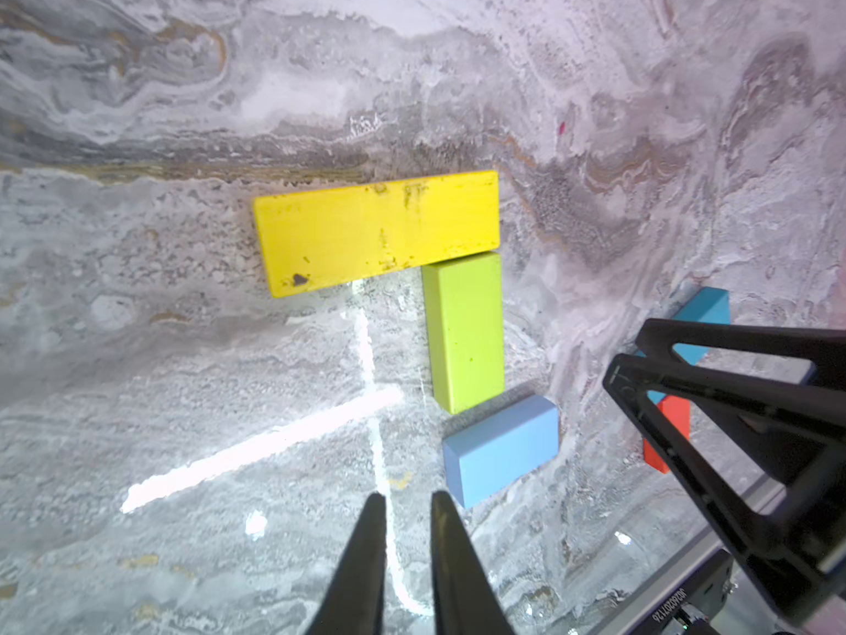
What width must the gripper clear to close on the lime green block at column 465, row 328, in centimetres? Use a full sentence.
The span of the lime green block at column 465, row 328 from edge to edge is 3.3 cm.
I'm trying to tell which is farther from the camera, the yellow block at column 377, row 231 or the lime green block at column 465, row 328. Use a full sentence.
Between the yellow block at column 377, row 231 and the lime green block at column 465, row 328, the more distant from the lens is the lime green block.
How far is the yellow block at column 377, row 231 from the lime green block at column 465, row 328, in centimetres? Use a full sentence.
The direct distance between the yellow block at column 377, row 231 and the lime green block at column 465, row 328 works out to 5.3 cm.
